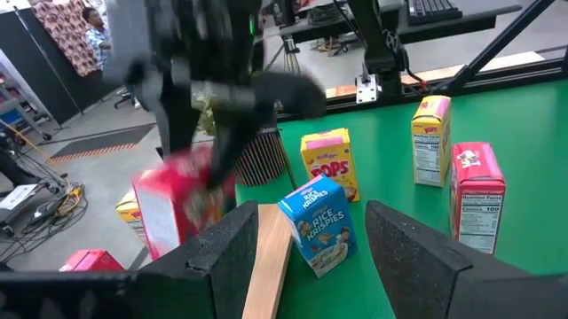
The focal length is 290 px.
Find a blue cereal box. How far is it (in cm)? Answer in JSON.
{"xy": [314, 207], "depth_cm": 33.1}
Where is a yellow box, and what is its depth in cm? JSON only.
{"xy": [326, 145], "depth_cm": 42.2}
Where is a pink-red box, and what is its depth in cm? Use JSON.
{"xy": [182, 209], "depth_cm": 20.1}
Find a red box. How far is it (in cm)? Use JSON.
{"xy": [477, 181], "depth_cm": 29.0}
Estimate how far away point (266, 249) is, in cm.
39.4
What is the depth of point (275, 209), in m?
0.453
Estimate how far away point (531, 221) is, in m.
0.367
